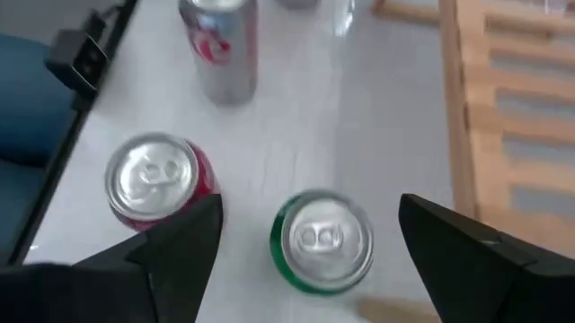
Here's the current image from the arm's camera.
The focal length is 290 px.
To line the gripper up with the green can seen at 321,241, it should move 1 cm to the right and 5 cm down.
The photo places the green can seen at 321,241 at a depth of 17 cm.
